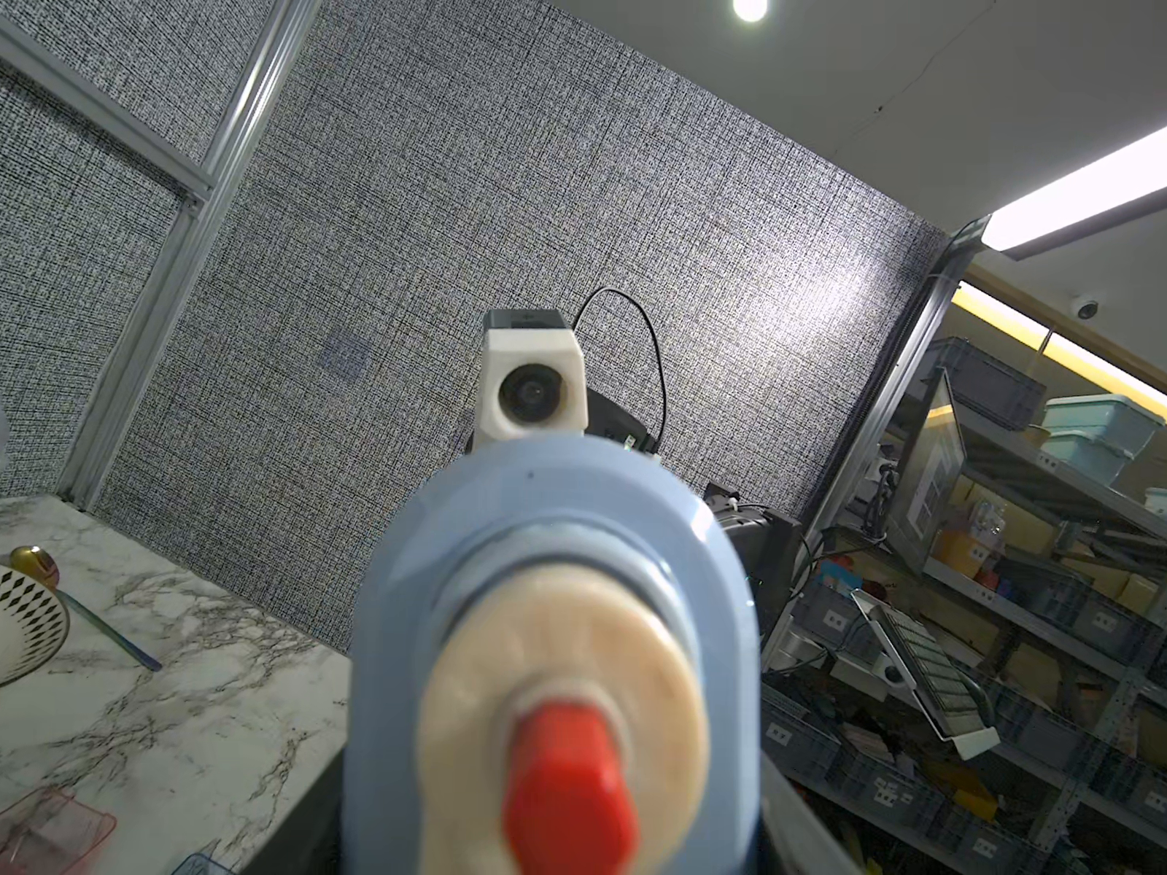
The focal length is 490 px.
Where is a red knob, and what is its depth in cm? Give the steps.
Pixel: (569, 809)
Opposite edges: (507, 788), (626, 788)
Span in the image = 626 − 507 = 119 px
Actual span ≈ 1.1 cm
Distance from the camera = focal length × actual span / span in the image = 490 × 1.1 / 119 = 4.5 cm
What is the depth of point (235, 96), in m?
0.688
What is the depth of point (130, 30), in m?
0.541
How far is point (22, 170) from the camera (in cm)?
50.7
